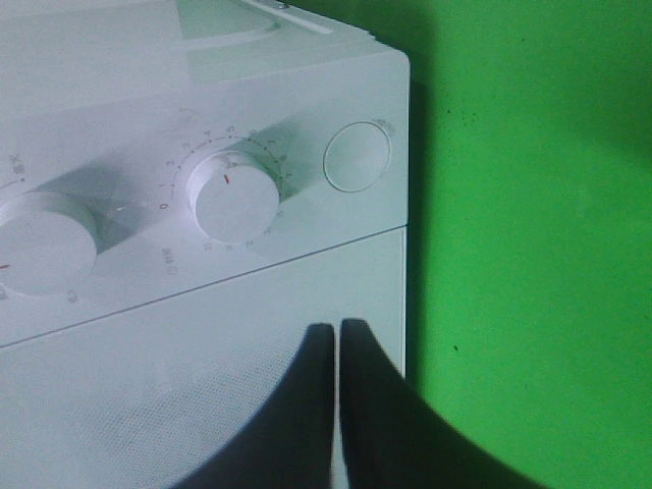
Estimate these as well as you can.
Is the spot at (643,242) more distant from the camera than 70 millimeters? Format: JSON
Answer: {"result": true}
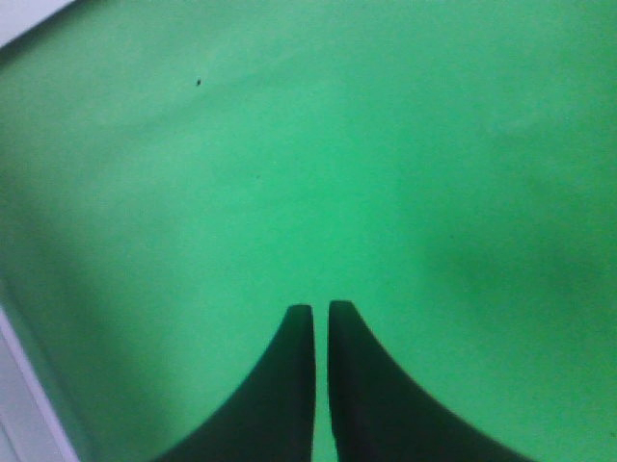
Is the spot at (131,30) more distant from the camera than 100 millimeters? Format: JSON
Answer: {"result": true}
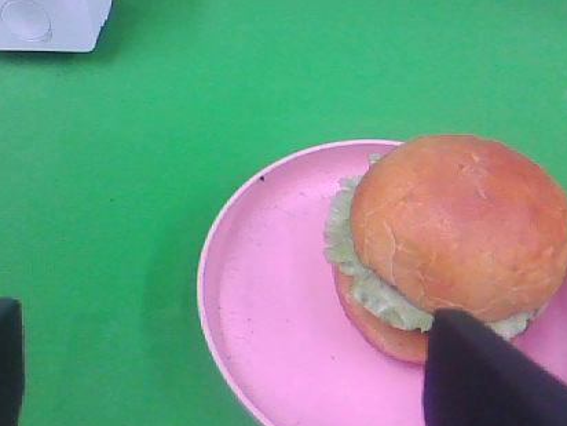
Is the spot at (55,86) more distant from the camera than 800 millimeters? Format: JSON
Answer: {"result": false}
